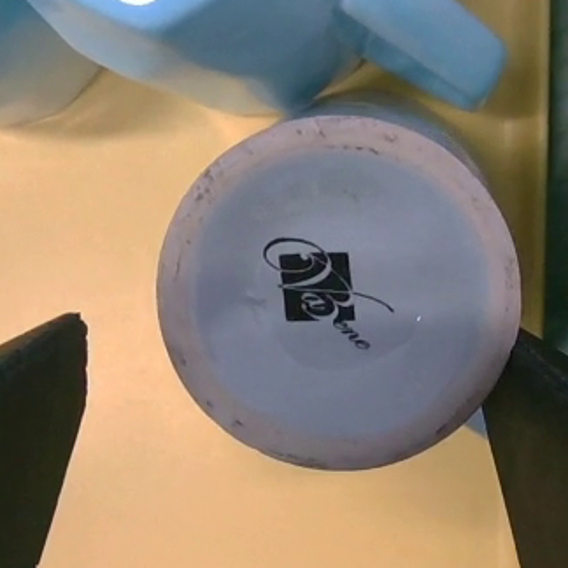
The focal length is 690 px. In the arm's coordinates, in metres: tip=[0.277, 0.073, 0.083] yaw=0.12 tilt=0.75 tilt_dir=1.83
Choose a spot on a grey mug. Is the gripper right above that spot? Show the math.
Grey mug: pixel (335, 297)
Going straight down, the gripper lands at: (279, 333)
Offset right in the picture ≈ 0.015 m
Offset up in the picture ≈ 0.013 m
Picture right, in the arm's axes = (cos(yaw), sin(yaw)) = (cos(0.12), sin(0.12)) = (0.993, 0.120)
Picture up, in the arm's axes = (-sin(yaw), cos(yaw)) = (-0.120, 0.993)
Move = offset right * picture right + offset up * picture up = 0.015 * (0.993, 0.120) + 0.013 * (-0.120, 0.993) = (0.013, 0.015) m
Target = tip + move = (0.277, 0.073) + (0.013, 0.015) = (0.290, 0.088) m
Distance to move = sqrt(0.013^2 + 0.015^2) = 0.01985 m
Lined up (within 0.02 m)? 0.01985 < 0.02, so yes
